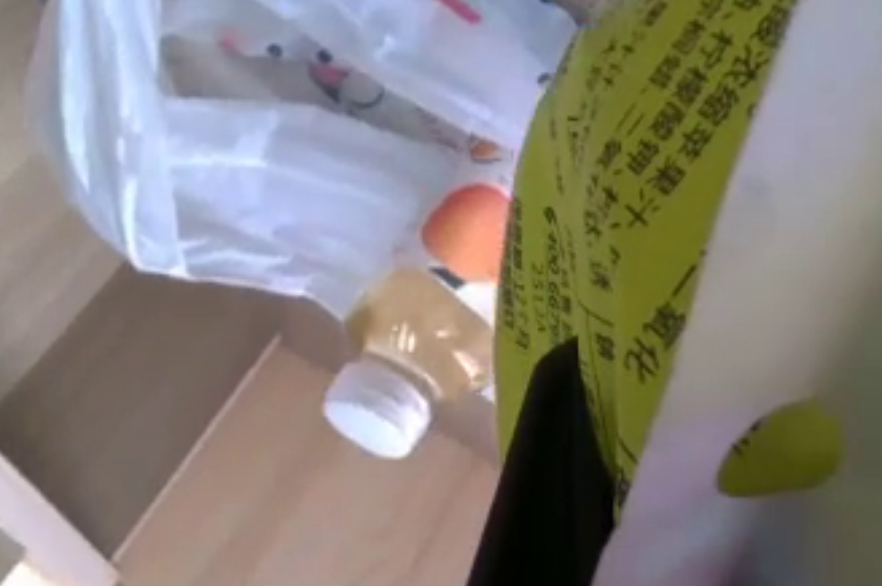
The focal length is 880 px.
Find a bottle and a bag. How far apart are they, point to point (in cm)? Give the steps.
Bottle: at (423, 337), depth ≈ 34.2 cm
Bag: at (283, 87), depth ≈ 43.8 cm
Offset across the image ≈ 15.8 cm
Depth offset = 43.8 - 34.2 = 9.6 cm
Distance = √(offset across the image² + depth offset²) = √(15.8² + 9.6²) = 18.5 cm
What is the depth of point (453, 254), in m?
0.354
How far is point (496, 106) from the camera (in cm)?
32.6
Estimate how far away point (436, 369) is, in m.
0.342
